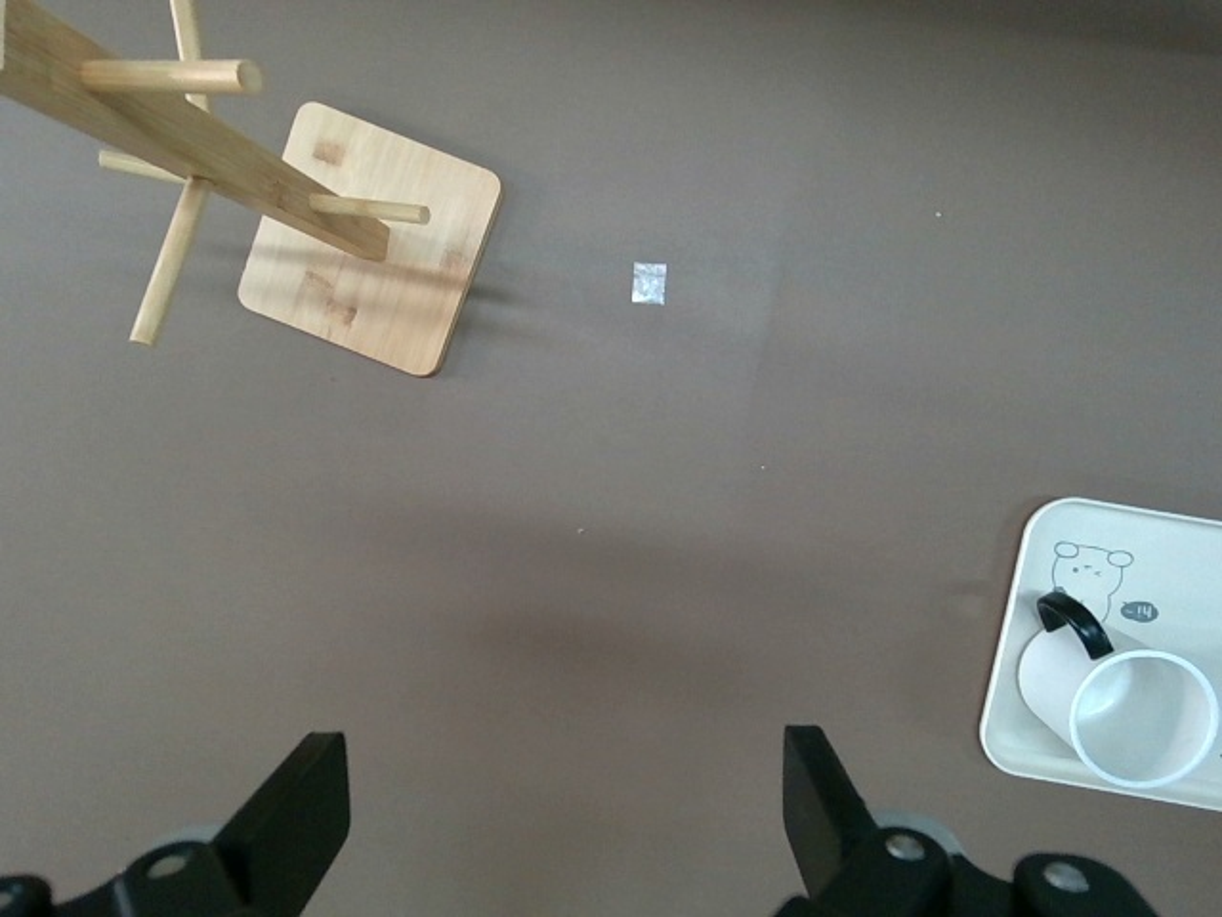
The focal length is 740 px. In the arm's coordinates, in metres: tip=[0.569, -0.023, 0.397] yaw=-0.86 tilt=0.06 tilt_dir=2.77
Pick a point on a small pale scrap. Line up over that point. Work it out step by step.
Small pale scrap: at (650, 285)
Where the gripper would land: (630, 488)
Offset right in the image ≈ 0.017 m
Offset up in the image ≈ 0.150 m
Image right, in the arm's axes = (cos(yaw), sin(yaw)) = (cos(-0.86), sin(-0.86)) = (0.652, -0.758)
Image up, in the arm's axes = (-sin(yaw), cos(yaw)) = (0.758, 0.652)
Move = offset right · image right + offset up · image up = 0.017 · (0.652, -0.758) + 0.150 · (0.758, 0.652) = (0.125, 0.085) m
Target = tip + move = (0.569, -0.023) + (0.125, 0.085) = (0.694, 0.062) m
Distance to move = √(0.125² + 0.085²) = 0.151 m
Lined up before the move (within 0.02 m)? 0.151 ≥ 0.02, so no
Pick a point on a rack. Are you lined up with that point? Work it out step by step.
Rack: at (365, 239)
Where the gripper would land: (630, 488)
Offset right in the image ≈ -0.179 m
Offset up in the image ≈ 0.182 m
Image right, in the arm's axes = (cos(yaw), sin(yaw)) = (cos(-0.86), sin(-0.86)) = (0.652, -0.758)
Image up, in the arm's axes = (-sin(yaw), cos(yaw)) = (0.758, 0.652)
Move = offset right · image right + offset up · image up = -0.179 · (0.652, -0.758) + 0.182 · (0.758, 0.652) = (0.021, 0.254) m
Target = tip + move = (0.569, -0.023) + (0.021, 0.254) = (0.590, 0.231) m
Distance to move = √(0.021² + 0.254²) = 0.255 m
Lined up (within 0.02 m)? 0.255 ≥ 0.02, so no
